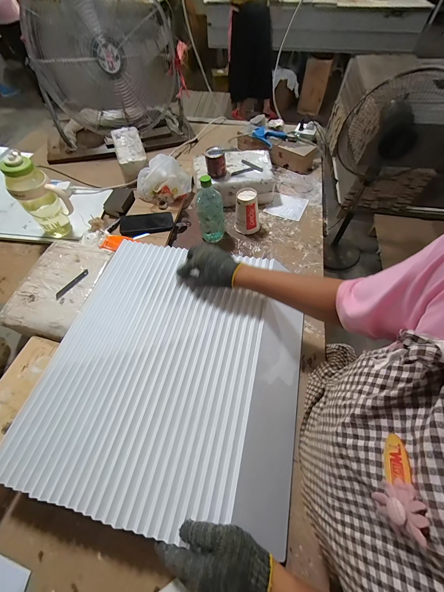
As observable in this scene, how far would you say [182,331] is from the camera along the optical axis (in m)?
0.54

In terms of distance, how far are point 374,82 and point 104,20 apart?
1.92m

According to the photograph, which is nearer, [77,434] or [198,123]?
[77,434]

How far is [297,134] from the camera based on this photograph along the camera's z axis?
39.93 inches

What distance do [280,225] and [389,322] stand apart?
561 mm

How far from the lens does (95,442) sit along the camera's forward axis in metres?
0.45

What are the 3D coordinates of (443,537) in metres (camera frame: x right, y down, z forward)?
(0.135, 0.146, 0.149)

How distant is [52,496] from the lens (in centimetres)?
39.3

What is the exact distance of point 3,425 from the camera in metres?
0.48

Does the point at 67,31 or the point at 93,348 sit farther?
the point at 67,31

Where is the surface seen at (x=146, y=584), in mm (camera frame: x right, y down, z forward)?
(-125, 478, 405)

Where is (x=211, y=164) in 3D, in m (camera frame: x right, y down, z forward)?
(-0.034, -0.423, 0.784)

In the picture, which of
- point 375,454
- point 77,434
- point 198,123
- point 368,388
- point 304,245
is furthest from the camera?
point 198,123

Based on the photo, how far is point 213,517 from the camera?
35.8 cm

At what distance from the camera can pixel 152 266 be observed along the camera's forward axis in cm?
63.1

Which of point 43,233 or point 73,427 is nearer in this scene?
point 73,427

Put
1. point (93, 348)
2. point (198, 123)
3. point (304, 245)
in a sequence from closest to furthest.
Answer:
point (93, 348) → point (304, 245) → point (198, 123)

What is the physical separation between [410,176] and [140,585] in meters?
2.16

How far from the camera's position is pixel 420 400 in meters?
0.20

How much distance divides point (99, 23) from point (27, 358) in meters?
1.07

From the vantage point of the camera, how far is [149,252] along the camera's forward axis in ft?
2.15

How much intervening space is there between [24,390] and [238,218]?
69.3 centimetres

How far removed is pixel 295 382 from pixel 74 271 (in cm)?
61.1
